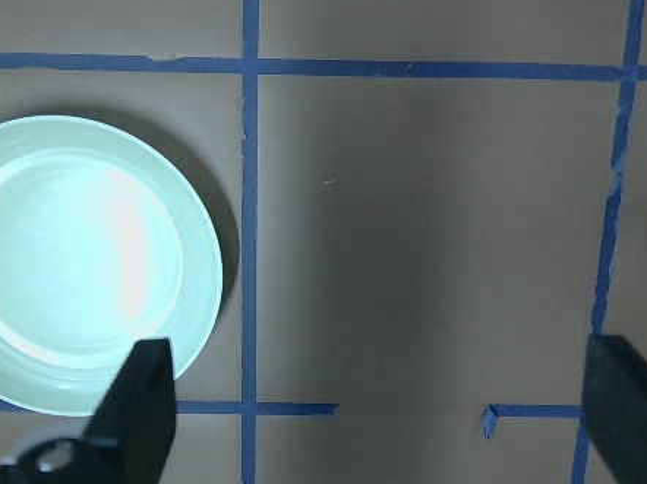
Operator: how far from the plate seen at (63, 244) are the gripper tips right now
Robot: Measured from the fingertips, the plate seen at (63, 244) is 33.8 cm away.
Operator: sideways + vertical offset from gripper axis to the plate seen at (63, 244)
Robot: Aligning the claw with the plate seen at (63, 244) in the gripper's own frame takes 18.9 cm to the left and 5.5 cm down.
